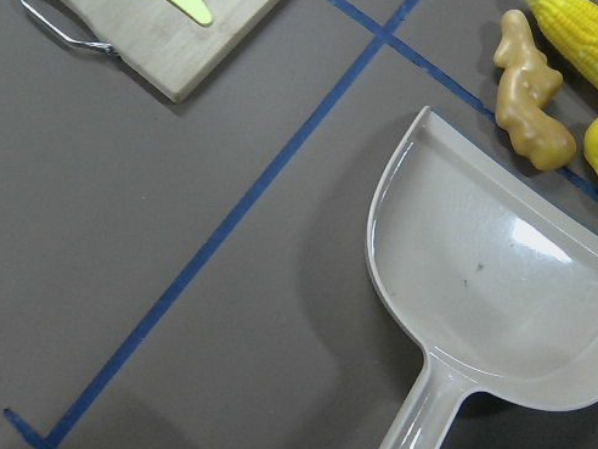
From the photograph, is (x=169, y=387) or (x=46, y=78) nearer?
(x=169, y=387)

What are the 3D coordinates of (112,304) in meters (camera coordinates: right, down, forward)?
(-0.133, 0.057, 0.403)

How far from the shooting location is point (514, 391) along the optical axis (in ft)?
1.278

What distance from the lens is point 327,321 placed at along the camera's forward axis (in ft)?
1.365

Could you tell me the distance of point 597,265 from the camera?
44.2 cm

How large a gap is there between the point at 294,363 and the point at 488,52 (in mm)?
299

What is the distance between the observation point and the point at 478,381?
0.370m

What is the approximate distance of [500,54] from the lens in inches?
18.00

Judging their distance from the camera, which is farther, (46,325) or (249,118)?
(249,118)

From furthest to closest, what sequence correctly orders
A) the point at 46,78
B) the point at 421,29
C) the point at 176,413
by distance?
the point at 421,29
the point at 46,78
the point at 176,413

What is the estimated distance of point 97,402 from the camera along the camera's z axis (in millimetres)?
389

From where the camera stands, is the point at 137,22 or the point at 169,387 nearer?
the point at 169,387

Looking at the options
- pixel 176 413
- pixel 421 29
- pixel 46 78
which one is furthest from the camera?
pixel 421 29

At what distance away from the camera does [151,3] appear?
0.436 meters

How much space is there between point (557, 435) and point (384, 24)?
0.345 meters

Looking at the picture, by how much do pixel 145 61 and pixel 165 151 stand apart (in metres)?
0.070

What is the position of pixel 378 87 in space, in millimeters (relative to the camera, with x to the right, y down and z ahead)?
(64, -111, 456)

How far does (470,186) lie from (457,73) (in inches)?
3.82

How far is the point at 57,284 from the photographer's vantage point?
0.402m

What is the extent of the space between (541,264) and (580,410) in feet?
0.365

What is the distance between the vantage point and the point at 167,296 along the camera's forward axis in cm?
40.8

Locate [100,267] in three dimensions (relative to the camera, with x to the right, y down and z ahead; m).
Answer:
(-0.143, 0.031, 0.407)

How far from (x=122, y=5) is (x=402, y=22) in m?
0.225
